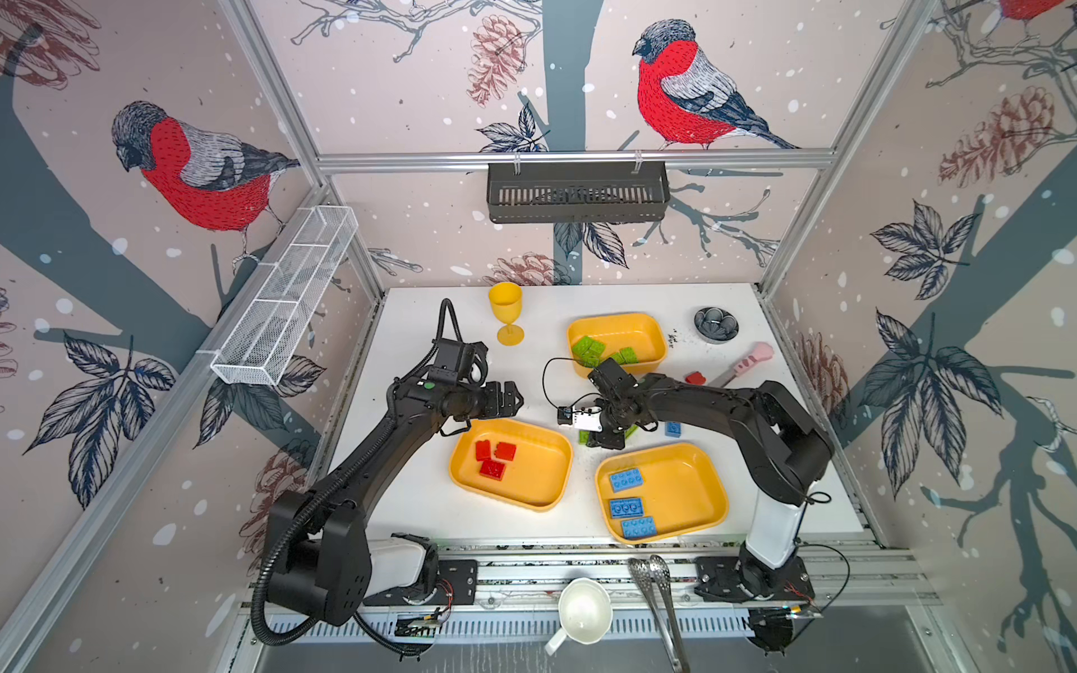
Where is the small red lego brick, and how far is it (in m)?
(482, 448), 0.917 m
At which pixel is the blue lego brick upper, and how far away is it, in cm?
(628, 507), 81.2 cm
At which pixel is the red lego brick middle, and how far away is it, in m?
(503, 451), 0.907 m
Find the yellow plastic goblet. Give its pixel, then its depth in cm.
(505, 298), 105.6 cm
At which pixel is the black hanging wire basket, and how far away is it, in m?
(516, 194), 0.972 m
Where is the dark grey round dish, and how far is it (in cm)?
(713, 323), 113.3 cm
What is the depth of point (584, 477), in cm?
87.7
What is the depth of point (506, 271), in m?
1.258
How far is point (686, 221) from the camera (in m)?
1.130
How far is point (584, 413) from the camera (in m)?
0.827
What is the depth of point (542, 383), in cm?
80.3
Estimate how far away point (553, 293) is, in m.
1.308
